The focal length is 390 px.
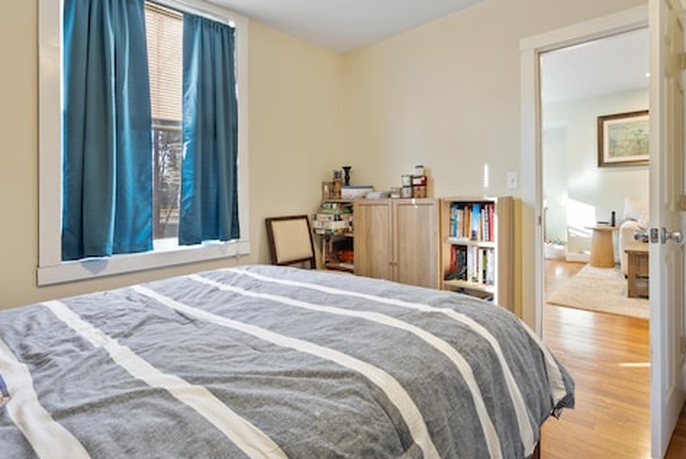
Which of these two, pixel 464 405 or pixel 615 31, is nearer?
pixel 464 405

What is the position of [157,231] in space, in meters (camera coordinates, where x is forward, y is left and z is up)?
(2.75, 1.25, -0.01)

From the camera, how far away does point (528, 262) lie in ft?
8.54

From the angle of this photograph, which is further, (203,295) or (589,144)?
(589,144)

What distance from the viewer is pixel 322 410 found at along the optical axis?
75 cm

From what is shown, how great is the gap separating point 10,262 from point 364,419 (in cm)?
223

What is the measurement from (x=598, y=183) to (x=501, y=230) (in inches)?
182

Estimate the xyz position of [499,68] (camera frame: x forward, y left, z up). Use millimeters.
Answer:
(2654, -1125, 1149)

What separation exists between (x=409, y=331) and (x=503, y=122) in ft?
6.96

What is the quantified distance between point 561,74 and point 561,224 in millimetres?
2812

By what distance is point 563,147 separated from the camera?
20.8ft

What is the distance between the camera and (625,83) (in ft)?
16.4

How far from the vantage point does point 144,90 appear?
2507 mm

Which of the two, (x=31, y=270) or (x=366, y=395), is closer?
(x=366, y=395)

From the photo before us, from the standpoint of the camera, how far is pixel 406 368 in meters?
0.90

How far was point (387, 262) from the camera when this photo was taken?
3025 mm

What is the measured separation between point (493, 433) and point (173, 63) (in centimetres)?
287

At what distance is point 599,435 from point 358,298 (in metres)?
1.38

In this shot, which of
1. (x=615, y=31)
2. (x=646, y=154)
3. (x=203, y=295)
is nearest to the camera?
(x=203, y=295)

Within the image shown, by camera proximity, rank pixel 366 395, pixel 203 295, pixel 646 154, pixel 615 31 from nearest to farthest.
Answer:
pixel 366 395
pixel 203 295
pixel 615 31
pixel 646 154

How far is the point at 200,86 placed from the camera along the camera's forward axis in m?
2.77

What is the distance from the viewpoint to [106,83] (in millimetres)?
2325

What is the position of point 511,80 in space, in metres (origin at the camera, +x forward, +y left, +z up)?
(2.60, -1.18, 1.04)
